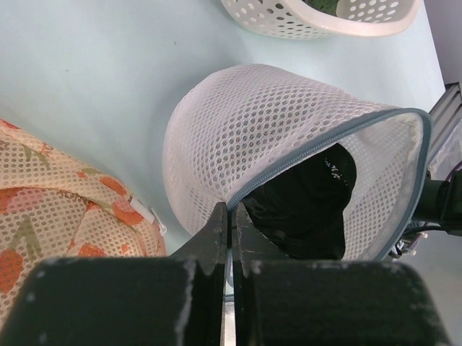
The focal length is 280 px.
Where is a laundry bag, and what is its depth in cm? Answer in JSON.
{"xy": [254, 122], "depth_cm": 15.2}
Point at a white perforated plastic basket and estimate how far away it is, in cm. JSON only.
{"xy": [374, 16], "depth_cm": 31.8}
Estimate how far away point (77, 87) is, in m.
0.203
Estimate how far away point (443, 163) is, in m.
0.542
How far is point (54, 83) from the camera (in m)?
0.195
